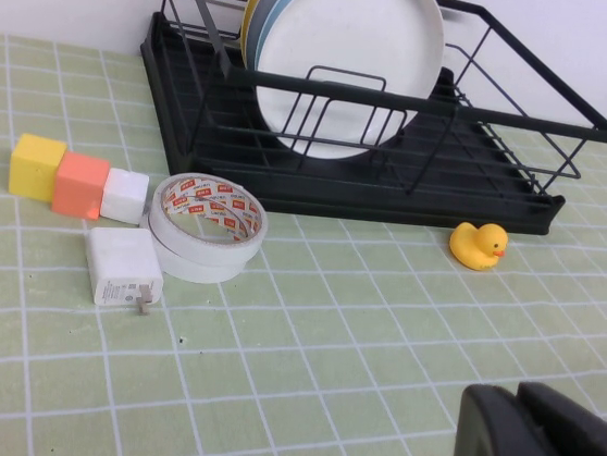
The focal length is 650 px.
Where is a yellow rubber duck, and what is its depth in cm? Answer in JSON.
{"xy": [478, 247], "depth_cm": 62.0}
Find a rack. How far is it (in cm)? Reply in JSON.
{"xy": [448, 171], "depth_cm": 71.4}
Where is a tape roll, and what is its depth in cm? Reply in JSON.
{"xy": [209, 197], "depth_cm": 55.5}
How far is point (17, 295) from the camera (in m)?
0.446
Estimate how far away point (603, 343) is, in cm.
60.7
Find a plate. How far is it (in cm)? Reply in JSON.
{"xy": [383, 37], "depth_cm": 65.5}
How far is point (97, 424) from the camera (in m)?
0.392
